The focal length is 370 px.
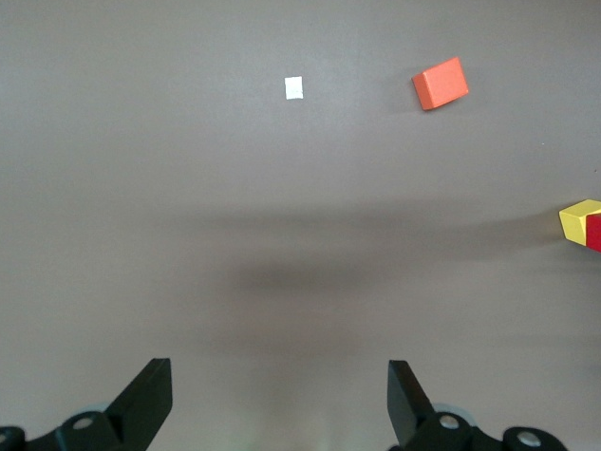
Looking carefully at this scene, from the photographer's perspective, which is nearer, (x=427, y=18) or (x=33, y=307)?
(x=427, y=18)

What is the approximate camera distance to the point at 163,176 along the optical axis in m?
0.556

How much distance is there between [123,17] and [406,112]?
415mm

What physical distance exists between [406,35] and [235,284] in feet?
1.465

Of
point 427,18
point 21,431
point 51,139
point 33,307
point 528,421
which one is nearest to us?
point 21,431

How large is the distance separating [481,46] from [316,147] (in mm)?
268

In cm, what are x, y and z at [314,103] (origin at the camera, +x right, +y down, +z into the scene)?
(2.0, -17.4, 53.0)

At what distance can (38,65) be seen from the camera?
52.1cm

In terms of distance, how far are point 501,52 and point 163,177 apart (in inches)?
20.42

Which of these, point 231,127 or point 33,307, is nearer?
point 231,127

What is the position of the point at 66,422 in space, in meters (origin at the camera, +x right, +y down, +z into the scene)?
(-0.066, 0.056, 0.103)

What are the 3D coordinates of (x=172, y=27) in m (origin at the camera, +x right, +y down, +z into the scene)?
(-0.177, -0.274, 0.508)

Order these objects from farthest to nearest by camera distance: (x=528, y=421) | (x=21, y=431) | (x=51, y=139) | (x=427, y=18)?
(x=528, y=421) > (x=51, y=139) > (x=427, y=18) > (x=21, y=431)

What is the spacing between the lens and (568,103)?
52.6cm

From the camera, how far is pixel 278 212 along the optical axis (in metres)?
0.567

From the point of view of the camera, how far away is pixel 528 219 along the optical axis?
1.857 feet

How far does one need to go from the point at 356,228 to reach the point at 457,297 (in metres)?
0.206

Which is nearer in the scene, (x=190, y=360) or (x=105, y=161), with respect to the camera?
(x=105, y=161)

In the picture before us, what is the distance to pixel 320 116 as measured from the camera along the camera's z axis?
0.533 metres

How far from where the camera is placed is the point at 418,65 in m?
0.516

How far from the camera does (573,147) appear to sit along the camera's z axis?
1.771 ft

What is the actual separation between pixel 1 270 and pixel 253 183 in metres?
0.435

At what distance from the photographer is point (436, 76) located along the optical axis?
47.4cm
